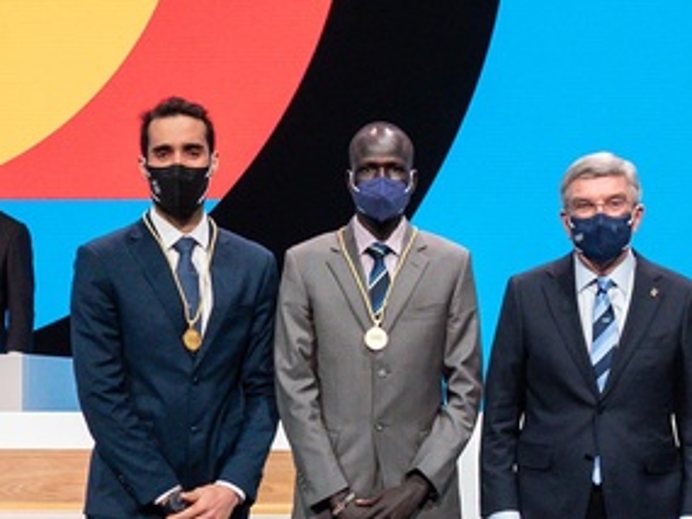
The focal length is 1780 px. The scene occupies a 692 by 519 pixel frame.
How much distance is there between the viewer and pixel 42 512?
4705 millimetres

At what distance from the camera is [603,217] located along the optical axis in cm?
376

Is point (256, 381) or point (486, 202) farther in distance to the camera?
point (486, 202)

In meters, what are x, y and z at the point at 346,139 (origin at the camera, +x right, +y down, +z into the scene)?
(0.01, -0.55, 8.32)

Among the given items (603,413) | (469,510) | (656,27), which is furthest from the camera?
(656,27)

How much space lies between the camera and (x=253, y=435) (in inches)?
153

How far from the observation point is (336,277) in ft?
12.9

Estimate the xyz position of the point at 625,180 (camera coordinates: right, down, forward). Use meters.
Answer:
(0.60, -0.17, 3.80)

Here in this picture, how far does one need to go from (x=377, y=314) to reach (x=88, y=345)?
1.99ft

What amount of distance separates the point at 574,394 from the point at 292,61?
4834mm

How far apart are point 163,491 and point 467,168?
4.74m

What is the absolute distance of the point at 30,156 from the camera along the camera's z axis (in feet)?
28.0

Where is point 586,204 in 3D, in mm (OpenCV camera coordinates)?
(509, -118, 3773)

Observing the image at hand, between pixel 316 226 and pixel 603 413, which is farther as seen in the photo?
pixel 316 226

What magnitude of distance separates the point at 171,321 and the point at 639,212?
40.5 inches

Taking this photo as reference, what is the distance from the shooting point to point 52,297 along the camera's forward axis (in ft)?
27.8

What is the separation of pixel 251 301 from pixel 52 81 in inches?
190

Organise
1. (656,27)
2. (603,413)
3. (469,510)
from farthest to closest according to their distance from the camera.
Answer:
(656,27) → (469,510) → (603,413)

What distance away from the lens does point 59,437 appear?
15.5ft

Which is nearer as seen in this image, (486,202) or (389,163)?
(389,163)

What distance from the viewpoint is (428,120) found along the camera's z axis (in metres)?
8.29

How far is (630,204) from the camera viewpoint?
12.4 ft

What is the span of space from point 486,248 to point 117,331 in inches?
179
